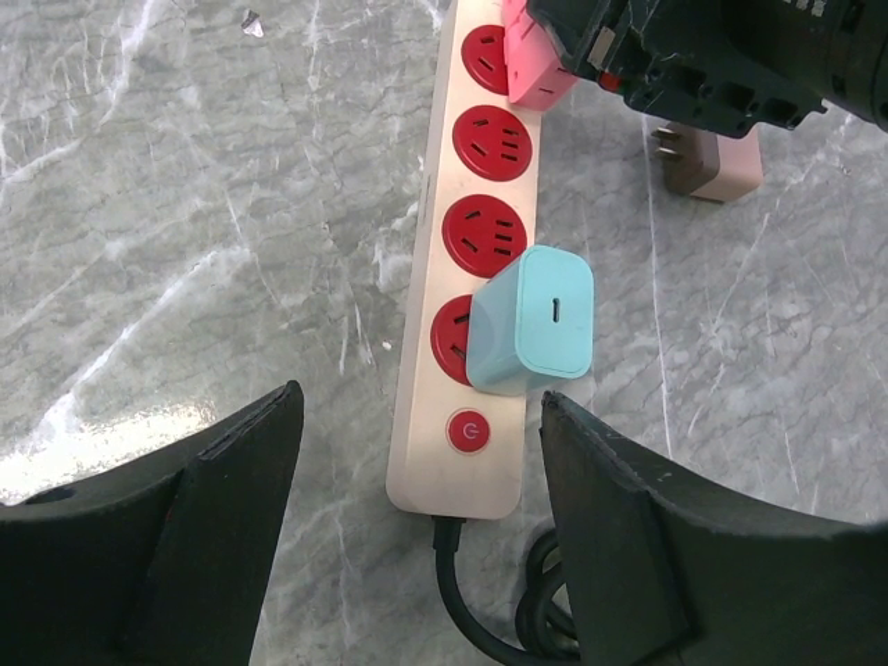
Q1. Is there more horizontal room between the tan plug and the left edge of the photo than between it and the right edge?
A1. yes

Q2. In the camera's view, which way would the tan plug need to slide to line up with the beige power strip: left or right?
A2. left

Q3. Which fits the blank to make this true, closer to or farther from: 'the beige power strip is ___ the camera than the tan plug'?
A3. closer to

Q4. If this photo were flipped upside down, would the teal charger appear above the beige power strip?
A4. no

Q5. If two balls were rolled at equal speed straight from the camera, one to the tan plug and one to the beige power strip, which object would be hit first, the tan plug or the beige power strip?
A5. the beige power strip

